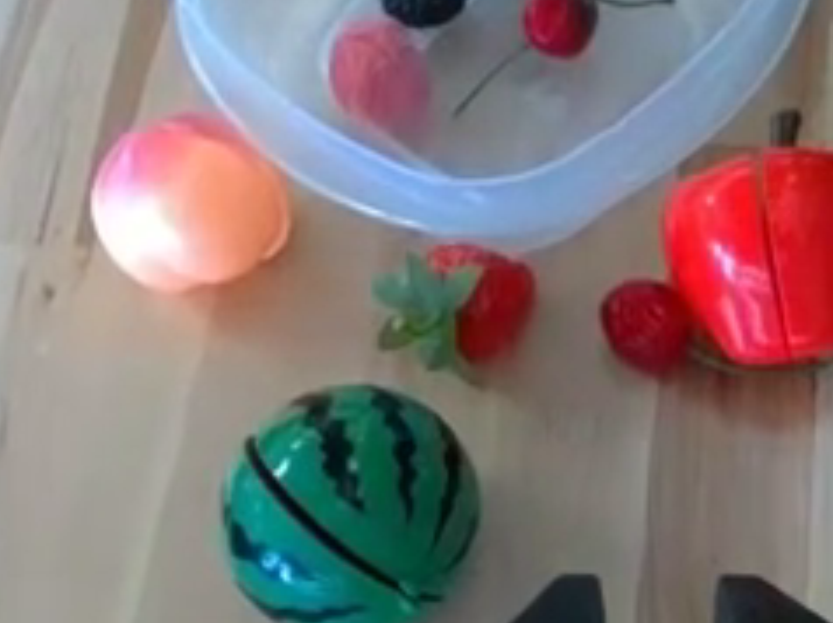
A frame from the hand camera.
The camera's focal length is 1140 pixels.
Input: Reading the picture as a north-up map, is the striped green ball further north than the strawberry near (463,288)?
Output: no
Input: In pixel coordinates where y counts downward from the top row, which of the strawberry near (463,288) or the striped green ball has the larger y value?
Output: the striped green ball
